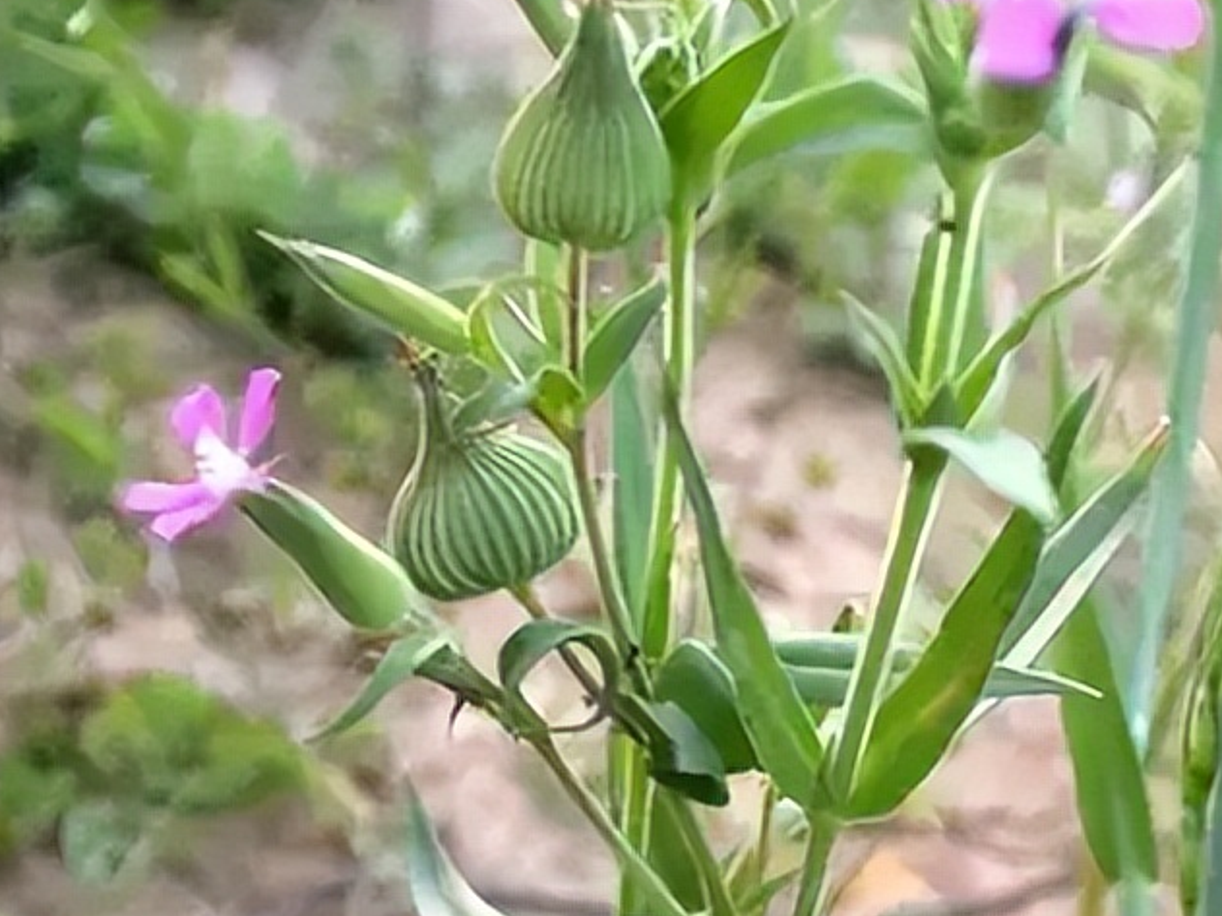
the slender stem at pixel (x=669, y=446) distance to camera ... 271 millimetres.
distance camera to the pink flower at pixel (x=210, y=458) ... 257 millimetres.
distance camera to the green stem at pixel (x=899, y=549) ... 261 millimetres.
